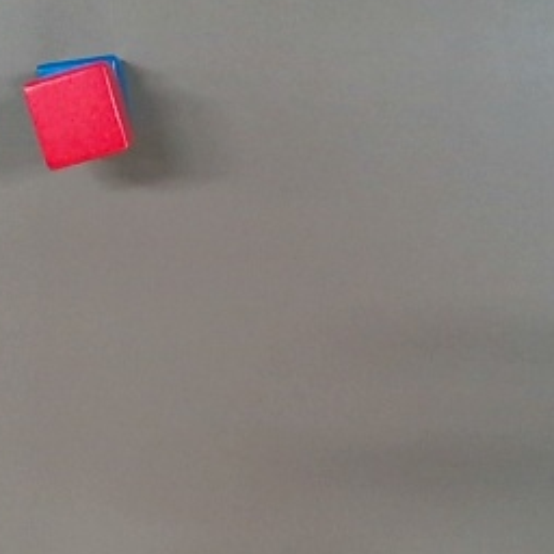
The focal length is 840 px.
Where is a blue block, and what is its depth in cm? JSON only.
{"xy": [53, 68], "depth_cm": 50.6}
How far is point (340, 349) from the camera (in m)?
0.616
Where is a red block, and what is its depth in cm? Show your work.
Pixel: (76, 109)
Edge pixels: (66, 71), (90, 159)
Size in pixels = sqrt((90 - 66)^2 + (159 - 71)^2) = 91 px
Physical size ≈ 4.9 cm
Depth = focal length * physical size / size in pixels = 840 * 4.9 / 91 = 45.2 cm
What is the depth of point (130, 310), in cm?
60.8
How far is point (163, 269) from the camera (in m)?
0.598
